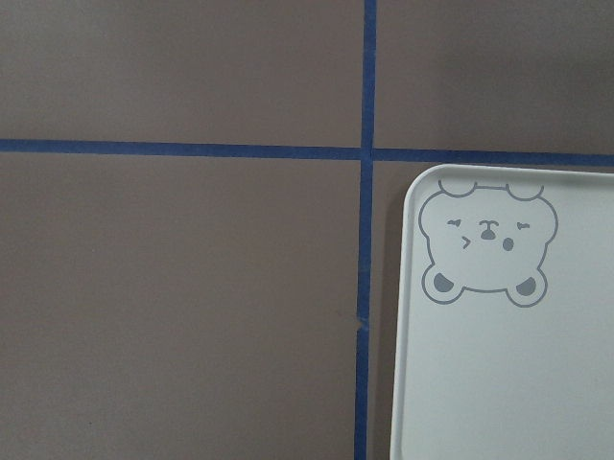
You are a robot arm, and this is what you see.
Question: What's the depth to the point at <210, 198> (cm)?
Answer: Approx. 35.1 cm.

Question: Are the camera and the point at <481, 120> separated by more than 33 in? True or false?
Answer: False.

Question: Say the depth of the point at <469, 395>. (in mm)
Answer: Approx. 357 mm.

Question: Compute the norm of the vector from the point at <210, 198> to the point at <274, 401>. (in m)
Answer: Approx. 0.169 m.

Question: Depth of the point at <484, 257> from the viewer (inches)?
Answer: Approx. 14.1 in.

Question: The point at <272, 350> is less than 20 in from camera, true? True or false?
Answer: True.

